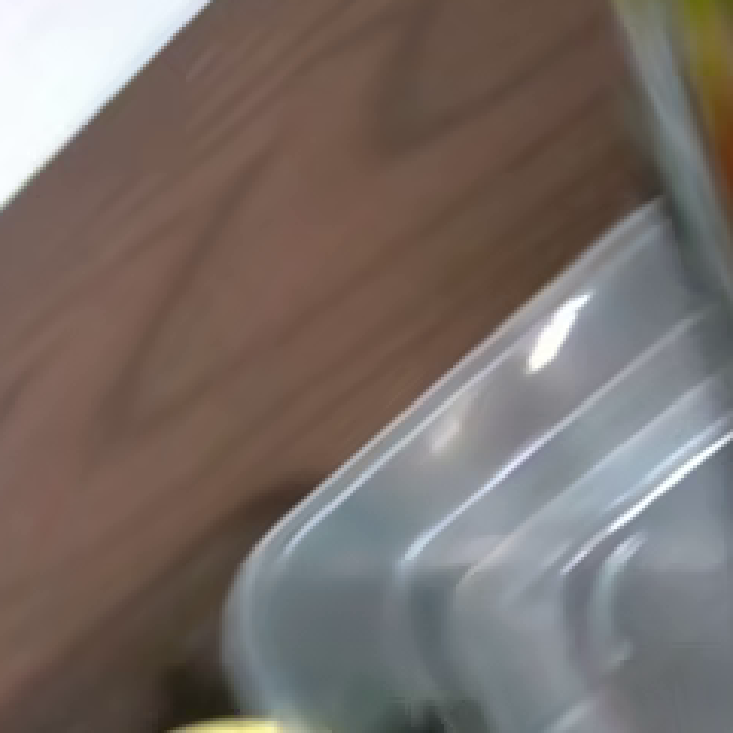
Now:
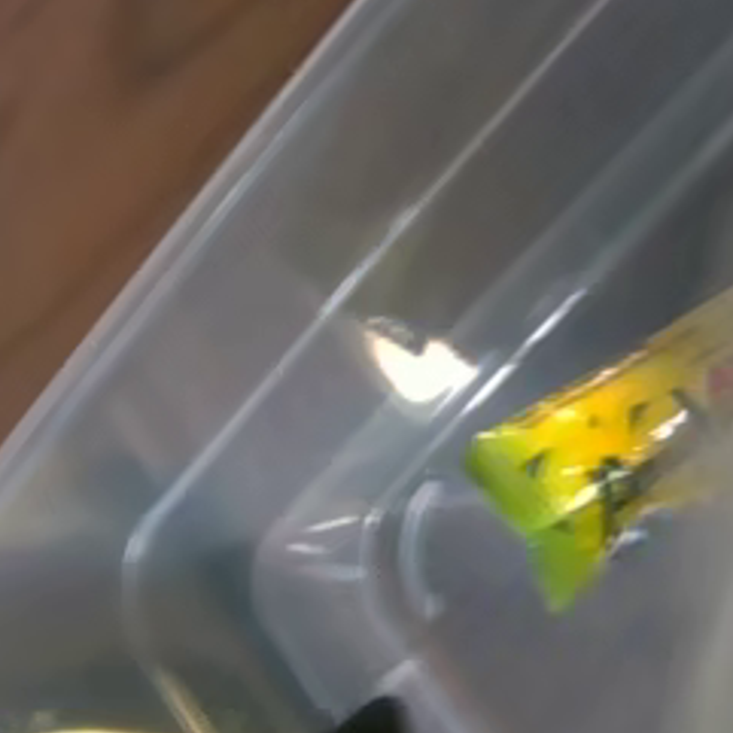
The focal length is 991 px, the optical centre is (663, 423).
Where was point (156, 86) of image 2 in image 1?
[411, 152]
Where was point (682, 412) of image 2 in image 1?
moved
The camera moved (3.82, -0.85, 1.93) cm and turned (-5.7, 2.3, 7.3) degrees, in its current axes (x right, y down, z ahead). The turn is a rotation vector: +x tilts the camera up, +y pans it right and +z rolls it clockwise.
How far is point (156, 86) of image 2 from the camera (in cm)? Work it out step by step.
Match in image 1: (411, 152)
Lens distortion: small
Without the rotation = (411, 152) rotated by (5.7, -2.3, -7.3) degrees = (319, 78)
Parallax in x = 319 - 156 = 163 px
Pixels from centre = 319 - 663 = -344 px
Depth = (focal length × move right - pixels from centre × move ahead) / parallax = (991 × 3.82 - (-344) × 1.93) / 163 = (3785.62 - (-663.92)) / 163 = 4449.54 / 163 = 27.3 cm
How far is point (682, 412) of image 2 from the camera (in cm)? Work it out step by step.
Match in image 1: it moved, so can't triangulate
Depth ≈ 19.9 cm
